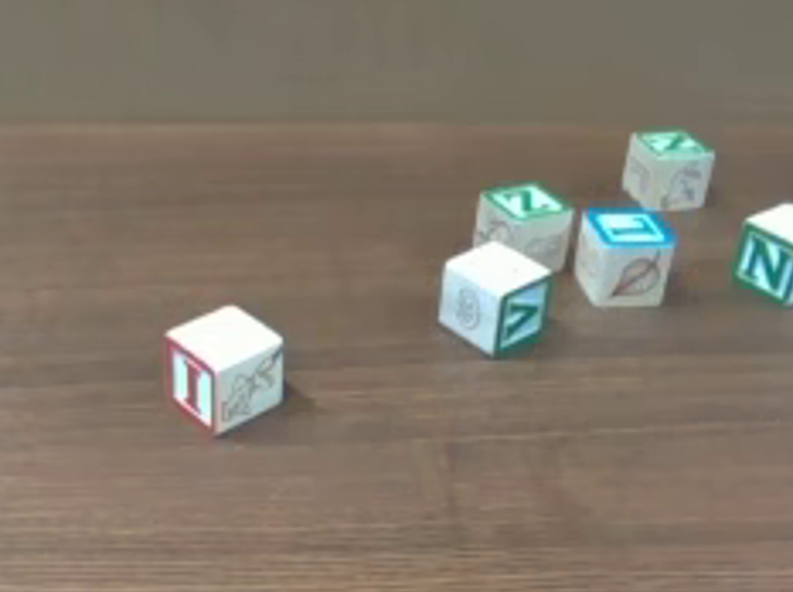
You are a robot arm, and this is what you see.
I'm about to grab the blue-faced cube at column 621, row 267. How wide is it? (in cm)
3.8 centimetres
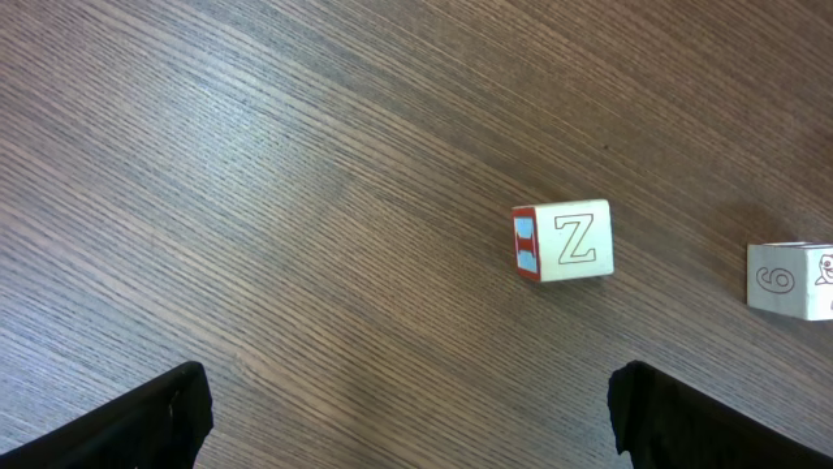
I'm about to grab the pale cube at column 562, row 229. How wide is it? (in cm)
3.7 centimetres
